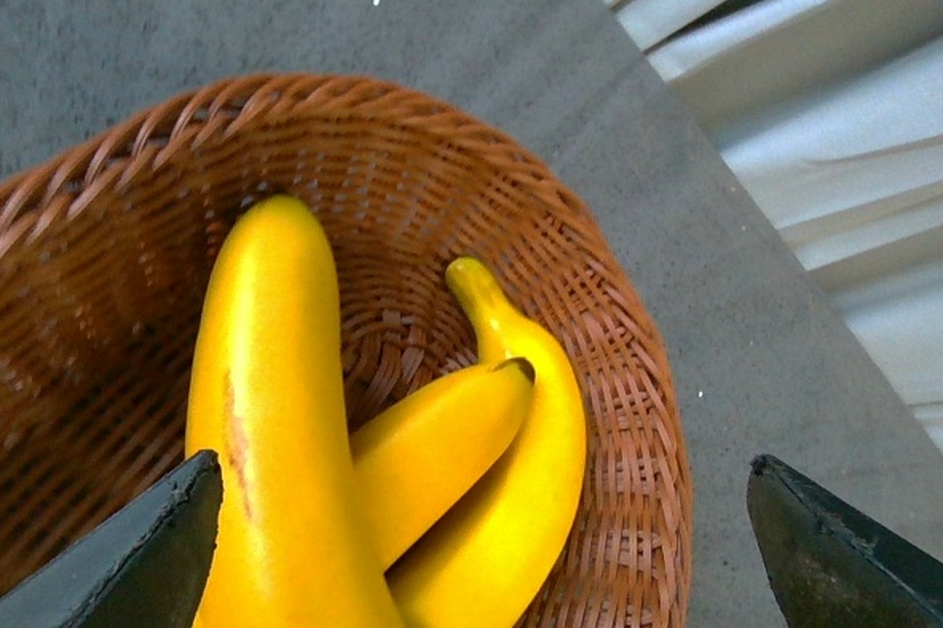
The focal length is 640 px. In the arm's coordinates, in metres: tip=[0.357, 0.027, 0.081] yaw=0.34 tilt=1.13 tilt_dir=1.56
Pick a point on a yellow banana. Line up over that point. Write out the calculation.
Yellow banana: at (469, 577)
Where the gripper would land: (315, 522)
Gap right in the image ≈ 0.069 m
Gap up in the image ≈ -0.003 m
Image right, in the arm's axes = (cos(yaw), sin(yaw)) = (cos(0.34), sin(0.34)) = (0.943, 0.333)
Image up, in the arm's axes = (-sin(yaw), cos(yaw)) = (-0.333, 0.943)
Move = gap right × image right + gap up × image up = 0.069 × (0.943, 0.333) + (-0.003) × (-0.333, 0.943) = (0.066, 0.020) m
Target = tip + move = (0.357, 0.027) + (0.066, 0.020) = (0.423, 0.047) m
Distance to move = √(0.066² + 0.020²) = 0.069 m
Lined up already (within 0.02 m)? 0.069 ≥ 0.02, so no
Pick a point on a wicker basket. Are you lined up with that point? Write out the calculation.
Wicker basket: at (66, 281)
Where the gripper would land: (315, 522)
Gap right in the image ≈ -0.058 m
Gap up in the image ≈ 0.054 m
Image right, in the arm's axes = (cos(yaw), sin(yaw)) = (cos(0.34), sin(0.34)) = (0.943, 0.333)
Image up, in the arm's axes = (-sin(yaw), cos(yaw)) = (-0.333, 0.943)
Move = gap right × image right + gap up × image up = -0.058 × (0.943, 0.333) + 0.054 × (-0.333, 0.943) = (-0.073, 0.032) m
Target = tip + move = (0.357, 0.027) + (-0.073, 0.032) = (0.284, 0.059) m
Distance to move = √((-0.073)² + 0.032²) = 0.080 m
Lined up (within 0.02 m)? 0.080 ≥ 0.02, so no
